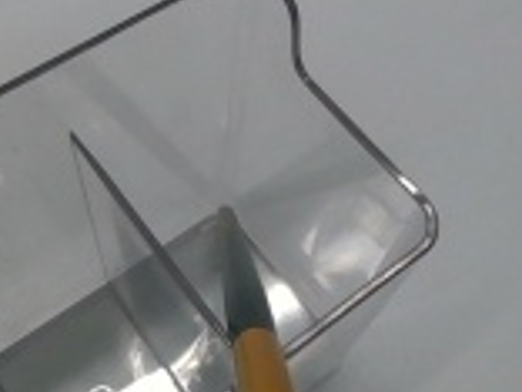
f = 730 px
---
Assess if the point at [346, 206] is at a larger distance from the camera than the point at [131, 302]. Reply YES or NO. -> NO
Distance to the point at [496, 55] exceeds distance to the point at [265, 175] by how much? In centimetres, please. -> My estimate is 8.3 cm.
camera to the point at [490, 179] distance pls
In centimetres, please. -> Somewhere near 23.8 cm.
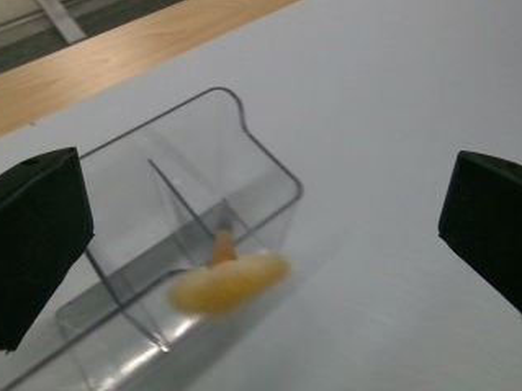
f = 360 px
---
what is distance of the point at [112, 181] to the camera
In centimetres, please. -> It's roughly 15.3 cm from the lens.
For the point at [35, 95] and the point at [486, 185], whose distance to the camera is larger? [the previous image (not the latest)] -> The point at [486, 185].
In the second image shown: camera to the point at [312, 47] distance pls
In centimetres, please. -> Close to 33.9 cm.
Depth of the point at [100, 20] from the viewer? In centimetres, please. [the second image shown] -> I'd estimate 141.0 cm.
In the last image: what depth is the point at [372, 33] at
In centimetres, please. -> I'd estimate 35.5 cm.
